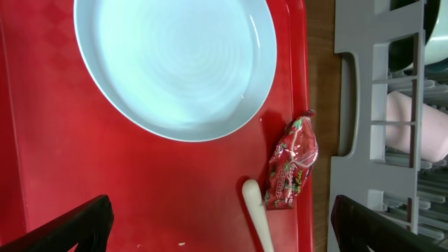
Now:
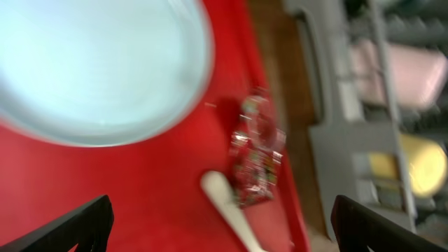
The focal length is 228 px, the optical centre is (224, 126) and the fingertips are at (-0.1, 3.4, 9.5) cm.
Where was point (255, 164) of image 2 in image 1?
[287, 174]
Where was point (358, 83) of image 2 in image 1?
[387, 129]
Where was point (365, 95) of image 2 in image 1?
[390, 141]
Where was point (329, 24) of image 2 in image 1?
[374, 73]
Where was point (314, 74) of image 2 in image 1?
[347, 110]
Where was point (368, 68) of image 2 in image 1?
[399, 118]
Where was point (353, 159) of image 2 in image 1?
[368, 193]
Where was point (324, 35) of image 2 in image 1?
[368, 81]
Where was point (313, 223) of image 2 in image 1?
[317, 243]
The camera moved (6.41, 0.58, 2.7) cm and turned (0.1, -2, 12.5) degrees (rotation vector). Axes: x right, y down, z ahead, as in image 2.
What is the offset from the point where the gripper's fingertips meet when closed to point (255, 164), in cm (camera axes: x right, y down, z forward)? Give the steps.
Match in image 1: (287, 174)
Lens distortion: small
Corrected for the turn = (287, 174) rotated by (-0.1, 2, -12.5) degrees = (305, 159)
Parallax in x = 305 - 255 = 50 px
Pixels from centre = 305 - 224 = 81 px
Depth = (focal length * move right - pixels from centre * move ahead) / parallax = (228 * 6.41 - 81 * 2.7) / 50 = (1461.48 - 218.7) / 50 = 1242.78 / 50 = 24.9 cm
Right of the camera = (x - centre x) * depth / focal length = (255 - 224) * 24.9 / 228 = 3.4 cm
Down from the camera = (y - centre y) * depth / focal length = (164 - 126) * 24.9 / 228 = 4.1 cm
From the fingertips = (right, down, depth) - fingertips = (3.4, 4.1, 24.9) - (-0.1, 3.4, 9.5) = (3.5, 0.7, 15.4) cm
Would closing now pinch that exact spot? no
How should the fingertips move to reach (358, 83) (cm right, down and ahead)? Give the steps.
Match in image 1: (387, 129)
Lens distortion: small
Corrected for the turn = (387, 129) rotated by (-0.1, 2, -12.5) degrees = (396, 92)
Parallax in x = 396 - 358 = 38 px
Pixels from centre = 396 - 224 = 172 px
Depth = (focal length * move right - pixels from centre * move ahead) / parallax = (228 * 6.41 - 172 * 2.7) / 38 = (1461.48 - 464.4) / 38 = 997.08 / 38 = 26.2 cm
Right of the camera ~ 15.6 cm
Down from the camera ~ -5.0 cm
From the fingertips = (right, down, depth) - fingertips = (15.6, -5.0, 26.2) - (-0.1, 3.4, 9.5) = (15.7, -8.4, 16.7) cm
Would closing now pinch that exact spot? no
